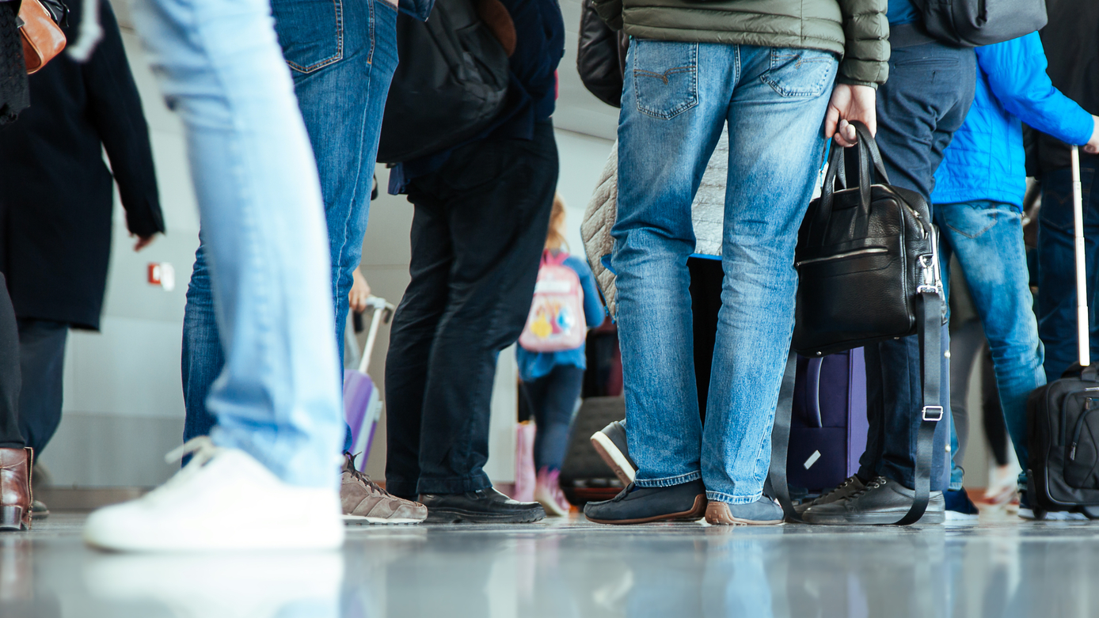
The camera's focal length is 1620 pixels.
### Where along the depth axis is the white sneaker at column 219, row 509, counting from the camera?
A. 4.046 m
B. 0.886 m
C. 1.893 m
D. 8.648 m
C. 1.893 m

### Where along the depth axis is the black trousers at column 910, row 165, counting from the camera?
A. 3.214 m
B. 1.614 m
A. 3.214 m

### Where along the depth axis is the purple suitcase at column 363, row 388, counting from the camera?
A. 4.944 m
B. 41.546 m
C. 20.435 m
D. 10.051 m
A. 4.944 m

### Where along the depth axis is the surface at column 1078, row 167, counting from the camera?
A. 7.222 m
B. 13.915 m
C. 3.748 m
C. 3.748 m

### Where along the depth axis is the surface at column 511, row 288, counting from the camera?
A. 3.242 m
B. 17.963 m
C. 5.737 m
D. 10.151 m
A. 3.242 m

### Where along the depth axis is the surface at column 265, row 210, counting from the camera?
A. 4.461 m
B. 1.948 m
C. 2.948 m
B. 1.948 m

